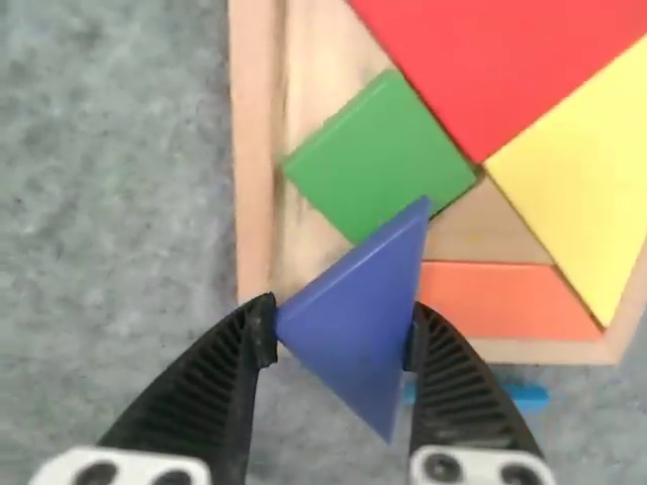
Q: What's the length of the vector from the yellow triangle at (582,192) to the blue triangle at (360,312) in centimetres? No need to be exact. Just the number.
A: 7
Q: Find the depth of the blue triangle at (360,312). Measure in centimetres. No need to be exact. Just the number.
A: 11
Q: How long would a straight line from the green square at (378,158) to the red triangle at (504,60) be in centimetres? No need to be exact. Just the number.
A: 4
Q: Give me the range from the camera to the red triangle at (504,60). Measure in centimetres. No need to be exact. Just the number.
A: 11
